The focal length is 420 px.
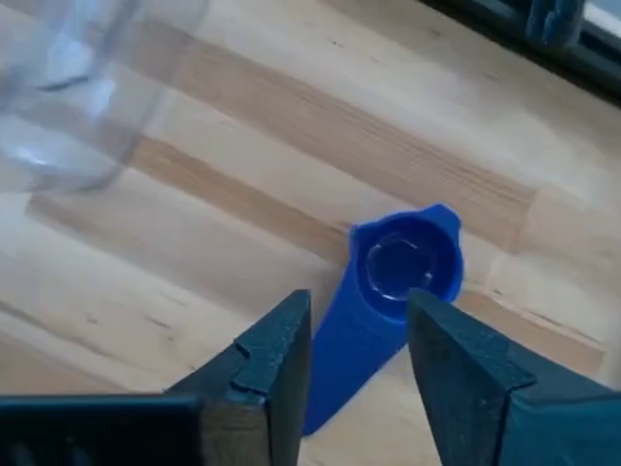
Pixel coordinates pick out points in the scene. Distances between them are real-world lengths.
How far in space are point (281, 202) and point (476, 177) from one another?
10.4 cm

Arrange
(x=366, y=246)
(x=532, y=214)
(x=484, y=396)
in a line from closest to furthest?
(x=484, y=396)
(x=366, y=246)
(x=532, y=214)

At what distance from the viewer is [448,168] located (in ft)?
0.717

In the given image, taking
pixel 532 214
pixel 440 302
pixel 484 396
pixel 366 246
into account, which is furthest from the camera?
pixel 532 214

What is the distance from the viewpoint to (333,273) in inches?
8.52

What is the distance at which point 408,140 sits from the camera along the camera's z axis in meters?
0.217

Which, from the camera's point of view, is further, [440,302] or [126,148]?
[126,148]

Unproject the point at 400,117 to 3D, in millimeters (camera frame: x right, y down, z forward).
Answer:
(47, -60, 217)

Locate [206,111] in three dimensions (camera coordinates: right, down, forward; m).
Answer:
(-0.052, -0.061, 0.212)

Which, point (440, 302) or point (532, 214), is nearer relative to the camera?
point (440, 302)

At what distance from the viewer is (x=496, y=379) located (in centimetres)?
6.1

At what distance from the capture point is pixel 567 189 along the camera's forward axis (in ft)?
0.730

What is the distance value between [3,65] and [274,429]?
0.231m

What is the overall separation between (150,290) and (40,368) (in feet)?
0.216

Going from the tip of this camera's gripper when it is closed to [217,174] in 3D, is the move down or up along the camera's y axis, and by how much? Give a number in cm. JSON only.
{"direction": "up", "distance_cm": 4.8}

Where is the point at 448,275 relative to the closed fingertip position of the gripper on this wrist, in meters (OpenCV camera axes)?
(0.053, 0.001, 0.092)

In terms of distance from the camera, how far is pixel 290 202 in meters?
0.215

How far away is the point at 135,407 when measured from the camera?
0.113 ft

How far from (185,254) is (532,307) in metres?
0.186

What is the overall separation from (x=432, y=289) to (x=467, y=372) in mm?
140

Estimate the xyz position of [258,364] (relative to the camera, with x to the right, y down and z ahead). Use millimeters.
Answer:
(-8, 21, 66)

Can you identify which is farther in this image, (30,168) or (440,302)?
(30,168)

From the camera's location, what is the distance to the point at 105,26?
8.19 inches

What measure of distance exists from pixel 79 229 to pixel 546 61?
0.255 metres

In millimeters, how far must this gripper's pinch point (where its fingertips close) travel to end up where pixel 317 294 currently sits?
109

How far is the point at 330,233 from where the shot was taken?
0.708 feet

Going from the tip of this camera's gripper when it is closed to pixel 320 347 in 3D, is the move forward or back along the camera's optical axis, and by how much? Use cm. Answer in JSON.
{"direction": "forward", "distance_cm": 9.1}
